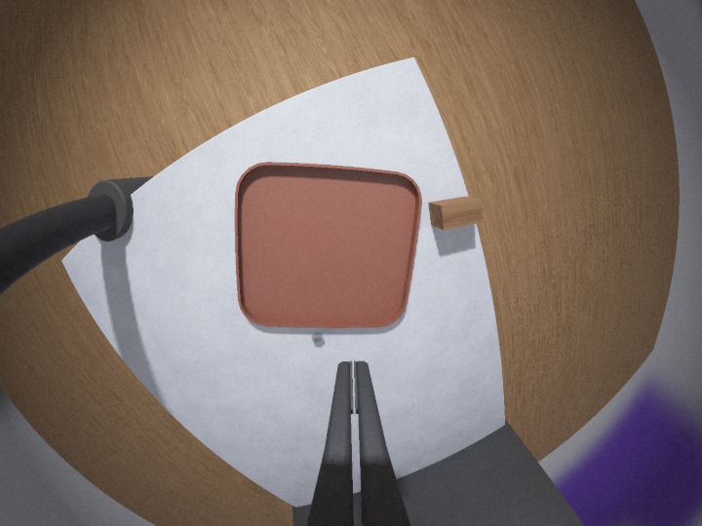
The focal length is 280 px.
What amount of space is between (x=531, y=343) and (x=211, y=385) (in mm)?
2068

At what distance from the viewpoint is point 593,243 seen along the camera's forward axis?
5.003 feet

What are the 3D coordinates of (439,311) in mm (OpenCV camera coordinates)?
(144, 79, 430)

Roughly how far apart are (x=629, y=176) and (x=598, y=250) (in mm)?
803

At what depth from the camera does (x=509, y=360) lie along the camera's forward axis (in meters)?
1.69

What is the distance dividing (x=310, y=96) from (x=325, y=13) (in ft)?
3.58

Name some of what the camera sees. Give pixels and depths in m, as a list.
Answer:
- block (455, 212): 0.339 m
- nut (317, 335): 0.398 m
- tray (325, 244): 0.364 m

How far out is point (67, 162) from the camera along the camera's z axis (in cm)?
84.4

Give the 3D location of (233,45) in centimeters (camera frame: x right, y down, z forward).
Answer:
(-51.8, -96.1, 87.4)

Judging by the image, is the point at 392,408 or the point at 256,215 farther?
the point at 392,408

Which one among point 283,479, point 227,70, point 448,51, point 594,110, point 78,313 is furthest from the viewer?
point 594,110

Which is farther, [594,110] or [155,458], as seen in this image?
[155,458]

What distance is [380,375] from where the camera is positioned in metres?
0.45

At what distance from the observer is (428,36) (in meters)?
0.98

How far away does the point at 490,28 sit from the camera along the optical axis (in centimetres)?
98.3

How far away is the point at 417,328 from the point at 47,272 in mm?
2087

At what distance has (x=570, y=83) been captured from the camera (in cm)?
112.7

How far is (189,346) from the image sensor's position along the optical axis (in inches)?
14.99
